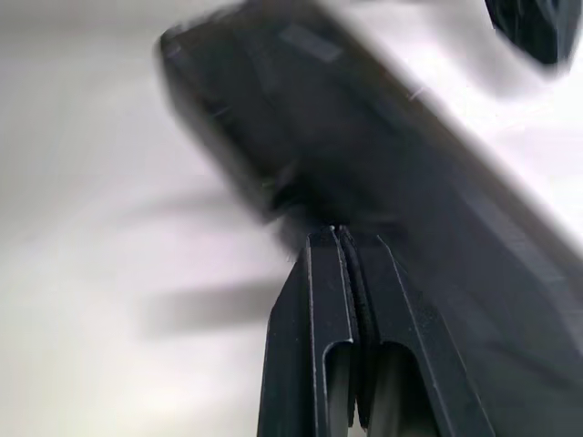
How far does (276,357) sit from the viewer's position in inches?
2.28

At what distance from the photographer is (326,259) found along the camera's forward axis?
7.3 centimetres

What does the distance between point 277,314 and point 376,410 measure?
0.078 feet

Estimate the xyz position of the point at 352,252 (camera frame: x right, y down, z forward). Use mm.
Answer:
(13, 7, 75)

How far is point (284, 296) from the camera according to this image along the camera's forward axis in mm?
69

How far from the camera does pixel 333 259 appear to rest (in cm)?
7.3

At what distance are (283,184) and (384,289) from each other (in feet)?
0.148

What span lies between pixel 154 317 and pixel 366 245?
0.274 ft

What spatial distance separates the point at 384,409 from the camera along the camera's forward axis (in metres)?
0.061

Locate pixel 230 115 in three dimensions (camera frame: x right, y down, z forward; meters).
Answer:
(-0.016, -0.029, 0.103)

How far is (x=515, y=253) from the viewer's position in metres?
0.094

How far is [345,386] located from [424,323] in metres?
0.017

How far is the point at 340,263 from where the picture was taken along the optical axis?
0.238 feet

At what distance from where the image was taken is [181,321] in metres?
0.124

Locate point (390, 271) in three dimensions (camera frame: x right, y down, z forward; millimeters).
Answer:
(20, 10, 69)

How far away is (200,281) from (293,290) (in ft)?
0.223

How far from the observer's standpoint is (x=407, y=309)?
0.207 ft
